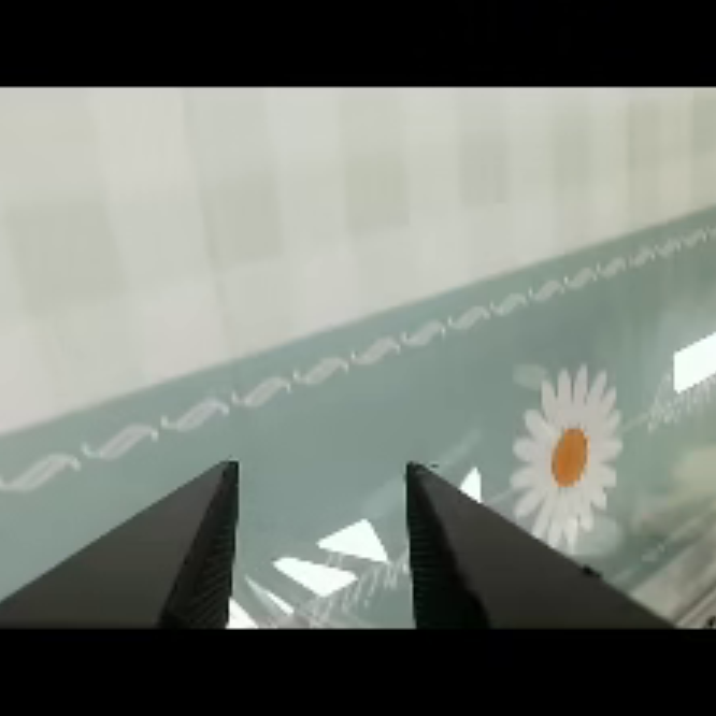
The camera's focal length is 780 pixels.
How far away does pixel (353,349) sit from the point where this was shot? 38.3 centimetres.
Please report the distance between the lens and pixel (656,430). 57.1 centimetres.
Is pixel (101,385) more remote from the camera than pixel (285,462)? No.
